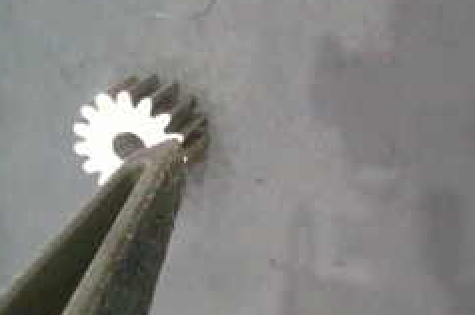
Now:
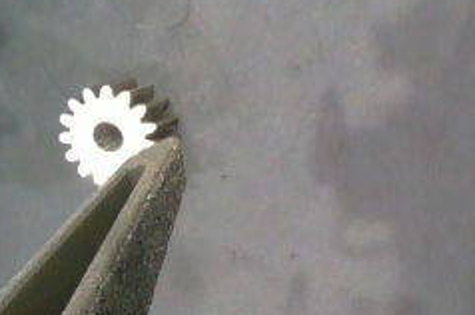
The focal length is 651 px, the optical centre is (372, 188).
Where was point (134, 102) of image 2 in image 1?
[156, 109]
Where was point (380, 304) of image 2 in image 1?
out of view
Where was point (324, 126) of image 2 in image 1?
[373, 128]
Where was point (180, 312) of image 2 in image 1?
out of view
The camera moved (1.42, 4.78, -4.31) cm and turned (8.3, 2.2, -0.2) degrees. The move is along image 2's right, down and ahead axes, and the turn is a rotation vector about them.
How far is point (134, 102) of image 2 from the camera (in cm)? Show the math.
Same point in image 1: (156, 109)
Lens distortion: small
Corrected for the turn = (156, 109) rotated by (-8.3, -2.2, 0.2) degrees = (130, 202)
Shift in y = 202 - 102 = 100 px
Pixels from centre = 202 - 188 = 14 px
Depth = (focal length * move down - pixels from centre * move ahead) / shift = (651 * 4.78 - 14 * (-4.31)) / 100 = (3111.78 - (-60.34)) / 100 = 3172.12 / 100 = 31.7 cm
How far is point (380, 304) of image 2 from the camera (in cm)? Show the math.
Same point in image 1: out of view, so can't triangulate
Estimated depth ≈ 36.3 cm
